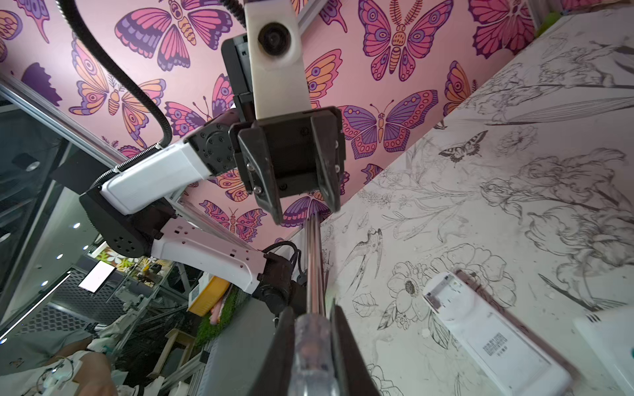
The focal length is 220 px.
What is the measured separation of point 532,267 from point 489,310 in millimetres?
72

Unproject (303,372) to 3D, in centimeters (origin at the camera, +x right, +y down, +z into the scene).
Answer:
(-0.2, 4.7, 6.3)

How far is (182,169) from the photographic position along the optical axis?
0.982 feet

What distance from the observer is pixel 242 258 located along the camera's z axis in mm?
427

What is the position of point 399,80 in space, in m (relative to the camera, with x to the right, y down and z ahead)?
(0.227, -0.273, 0.578)

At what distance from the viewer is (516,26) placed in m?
0.528

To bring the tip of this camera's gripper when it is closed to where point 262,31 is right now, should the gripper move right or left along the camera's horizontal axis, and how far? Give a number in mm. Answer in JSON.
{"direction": "left", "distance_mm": 29}

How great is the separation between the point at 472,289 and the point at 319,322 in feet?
1.016

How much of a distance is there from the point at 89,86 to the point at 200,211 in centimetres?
41.5

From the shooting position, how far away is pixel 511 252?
288 mm

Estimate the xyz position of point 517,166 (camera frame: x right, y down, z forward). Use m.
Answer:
(0.320, -0.038, 0.347)

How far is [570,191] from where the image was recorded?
279 mm

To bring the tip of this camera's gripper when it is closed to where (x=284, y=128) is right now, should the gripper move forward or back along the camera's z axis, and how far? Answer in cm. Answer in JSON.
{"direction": "forward", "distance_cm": 9.2}

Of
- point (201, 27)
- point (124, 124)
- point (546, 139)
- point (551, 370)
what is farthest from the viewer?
point (124, 124)

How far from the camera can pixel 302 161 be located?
8.24 inches

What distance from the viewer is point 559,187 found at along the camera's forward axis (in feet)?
0.954

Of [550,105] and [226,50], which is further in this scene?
[550,105]

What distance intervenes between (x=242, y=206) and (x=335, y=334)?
726 millimetres

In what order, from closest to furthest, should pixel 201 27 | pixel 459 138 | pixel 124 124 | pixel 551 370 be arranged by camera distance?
1. pixel 551 370
2. pixel 459 138
3. pixel 201 27
4. pixel 124 124

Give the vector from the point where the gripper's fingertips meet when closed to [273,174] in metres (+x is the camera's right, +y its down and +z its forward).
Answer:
(-0.025, -0.062, 0.058)

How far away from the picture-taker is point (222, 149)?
272 mm

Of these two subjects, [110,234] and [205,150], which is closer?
[205,150]

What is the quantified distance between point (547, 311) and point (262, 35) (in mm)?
360

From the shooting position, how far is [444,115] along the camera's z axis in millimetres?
621

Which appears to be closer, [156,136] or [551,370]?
[551,370]

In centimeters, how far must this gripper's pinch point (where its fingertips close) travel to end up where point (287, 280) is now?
37.9

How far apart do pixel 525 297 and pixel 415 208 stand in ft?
0.714
